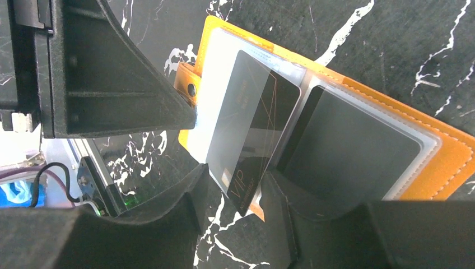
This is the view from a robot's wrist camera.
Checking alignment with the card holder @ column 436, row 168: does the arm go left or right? right
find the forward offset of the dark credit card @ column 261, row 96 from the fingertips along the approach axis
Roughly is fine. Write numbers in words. two centimetres
